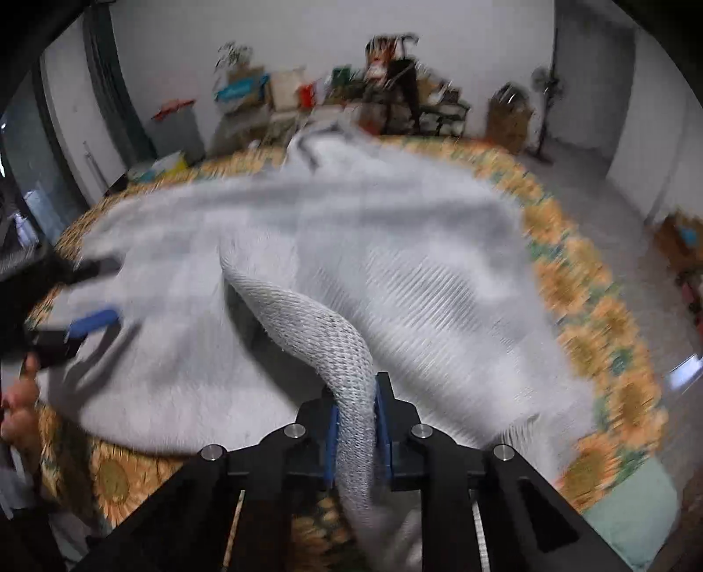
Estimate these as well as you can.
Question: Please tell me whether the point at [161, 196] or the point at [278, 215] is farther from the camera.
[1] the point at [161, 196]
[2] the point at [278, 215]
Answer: 1

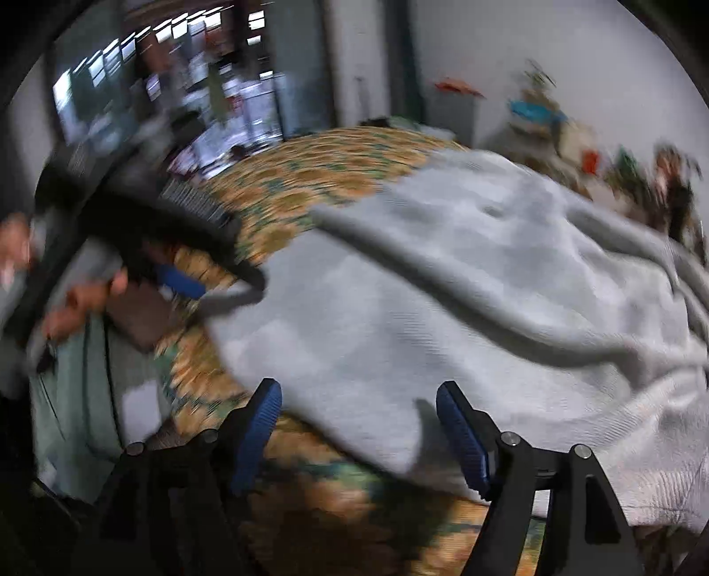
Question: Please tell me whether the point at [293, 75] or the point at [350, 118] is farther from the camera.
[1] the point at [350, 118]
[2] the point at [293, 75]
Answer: 1

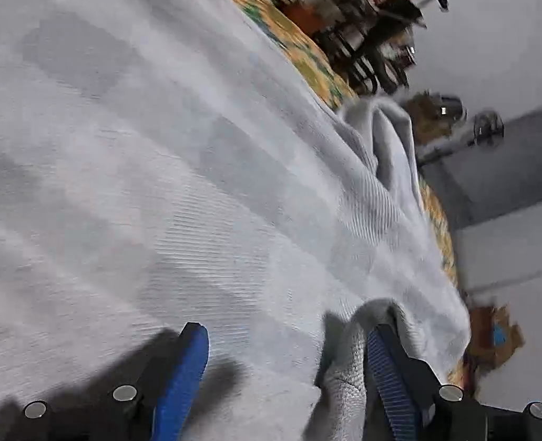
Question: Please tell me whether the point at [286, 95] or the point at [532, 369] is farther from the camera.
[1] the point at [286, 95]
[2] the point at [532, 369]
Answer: 2

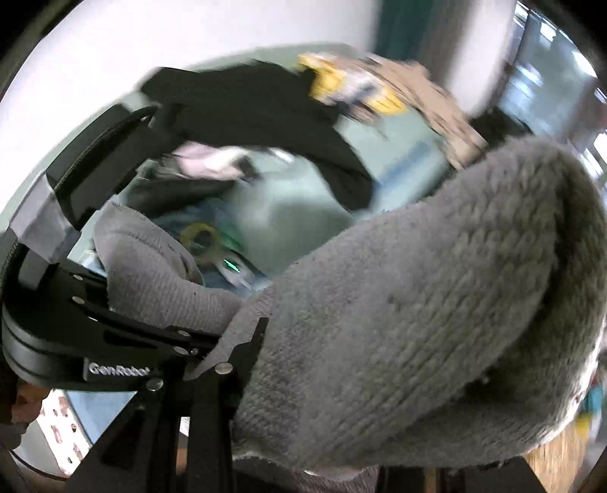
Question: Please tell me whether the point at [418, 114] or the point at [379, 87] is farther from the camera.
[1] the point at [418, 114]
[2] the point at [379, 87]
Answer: 1

